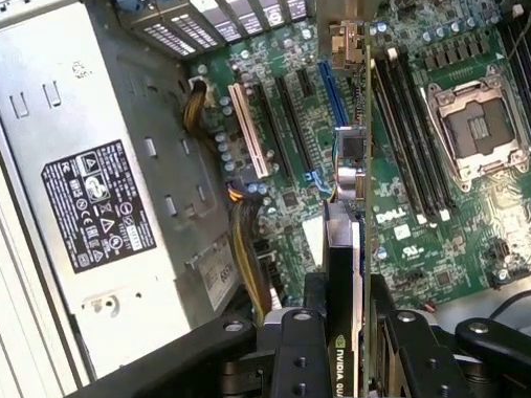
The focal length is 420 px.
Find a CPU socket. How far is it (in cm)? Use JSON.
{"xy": [474, 117], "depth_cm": 37.0}
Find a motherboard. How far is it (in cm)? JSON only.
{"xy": [488, 199], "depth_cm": 37.4}
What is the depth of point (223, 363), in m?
0.10
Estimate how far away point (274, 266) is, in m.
0.37
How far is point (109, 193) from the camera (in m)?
0.23
